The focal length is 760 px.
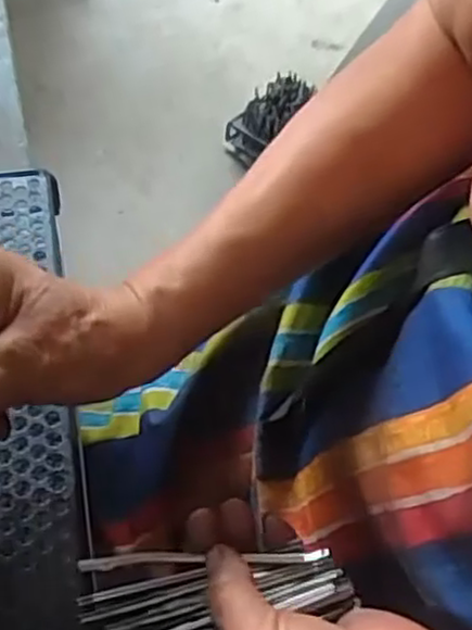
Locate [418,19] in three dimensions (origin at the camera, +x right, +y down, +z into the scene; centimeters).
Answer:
(8.3, -13.7, 37.1)

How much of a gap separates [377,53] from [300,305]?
0.141 m

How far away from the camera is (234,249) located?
33.7 centimetres

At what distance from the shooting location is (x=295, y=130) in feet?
1.210

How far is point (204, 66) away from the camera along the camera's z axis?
1.387 m

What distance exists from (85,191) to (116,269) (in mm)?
167

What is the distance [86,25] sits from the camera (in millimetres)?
1387

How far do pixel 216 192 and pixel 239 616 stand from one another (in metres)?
1.046

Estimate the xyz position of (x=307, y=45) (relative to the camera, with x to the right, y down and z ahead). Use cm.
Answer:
(12.5, -49.6, 144.0)

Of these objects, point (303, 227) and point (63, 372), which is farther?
point (303, 227)

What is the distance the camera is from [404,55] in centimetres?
36.7

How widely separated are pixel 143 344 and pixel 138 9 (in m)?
1.255

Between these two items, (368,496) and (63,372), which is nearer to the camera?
(63,372)

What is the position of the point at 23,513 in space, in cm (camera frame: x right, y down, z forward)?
(-10.6, 9.9, 36.5)

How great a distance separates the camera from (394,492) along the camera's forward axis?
33.1cm

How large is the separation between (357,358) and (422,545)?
3.77 inches

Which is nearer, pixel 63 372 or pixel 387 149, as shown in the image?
pixel 63 372

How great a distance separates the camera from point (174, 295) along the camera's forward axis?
0.323 meters

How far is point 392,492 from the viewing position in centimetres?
33.2

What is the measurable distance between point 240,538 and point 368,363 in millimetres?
100

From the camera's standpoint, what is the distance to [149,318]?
1.041 ft
